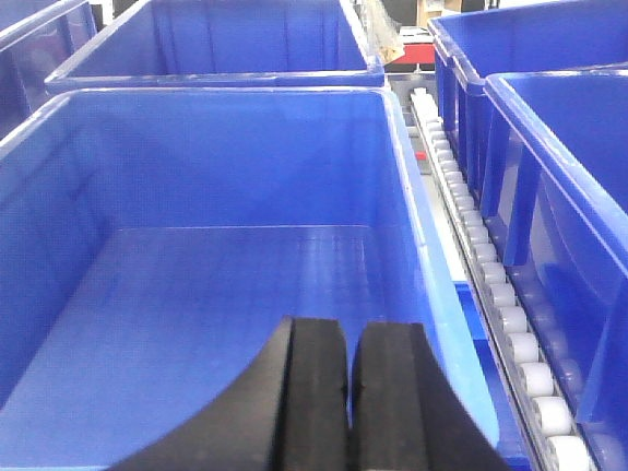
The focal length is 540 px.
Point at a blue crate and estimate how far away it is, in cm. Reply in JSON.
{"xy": [168, 43], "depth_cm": 99.6}
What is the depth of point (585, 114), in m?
0.582
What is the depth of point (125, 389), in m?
0.423
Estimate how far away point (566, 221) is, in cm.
39.5
